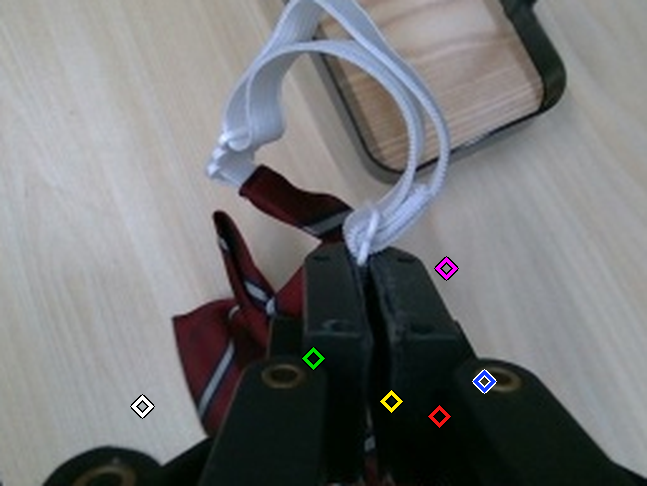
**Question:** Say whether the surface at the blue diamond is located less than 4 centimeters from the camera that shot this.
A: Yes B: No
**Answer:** B

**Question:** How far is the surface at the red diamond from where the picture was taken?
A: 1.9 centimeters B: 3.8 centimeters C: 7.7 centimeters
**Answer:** C

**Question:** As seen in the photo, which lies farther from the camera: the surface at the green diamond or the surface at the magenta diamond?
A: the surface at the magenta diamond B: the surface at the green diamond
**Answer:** A

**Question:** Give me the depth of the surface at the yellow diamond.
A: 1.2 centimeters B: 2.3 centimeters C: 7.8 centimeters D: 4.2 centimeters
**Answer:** C

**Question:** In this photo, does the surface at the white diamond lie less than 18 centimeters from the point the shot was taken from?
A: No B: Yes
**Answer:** A

